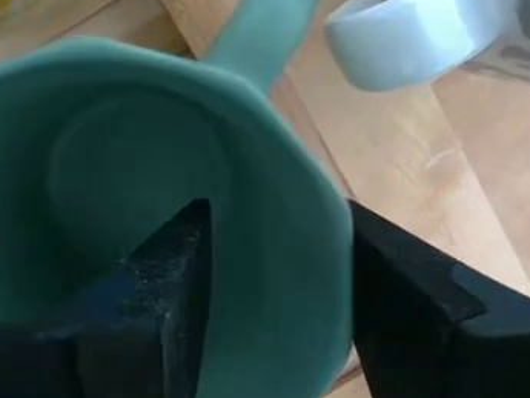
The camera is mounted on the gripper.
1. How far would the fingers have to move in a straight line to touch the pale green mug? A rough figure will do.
3 inches
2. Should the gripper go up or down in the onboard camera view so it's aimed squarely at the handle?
Up
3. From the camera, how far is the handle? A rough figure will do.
4 inches
